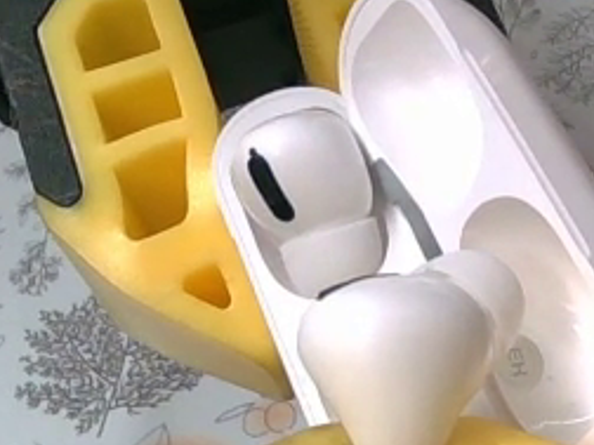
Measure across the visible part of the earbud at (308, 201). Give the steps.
Real span ≈ 1.4 cm
Edges: (256, 223), (370, 177)
Span in pixels = √((370 - 256)² + (223 - 177)²) = 123 px
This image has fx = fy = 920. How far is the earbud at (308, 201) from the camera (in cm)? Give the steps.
Distance = focal length × real span / span in pixels = 920 × 1.4 / 123 = 10.5 cm
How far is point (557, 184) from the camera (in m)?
0.09
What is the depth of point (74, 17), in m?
0.12
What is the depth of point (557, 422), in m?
0.09
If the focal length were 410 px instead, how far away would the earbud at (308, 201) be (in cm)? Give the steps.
Distance = focal length × real span / span in pixels = 410 × 1.4 / 123 = 4.7 cm
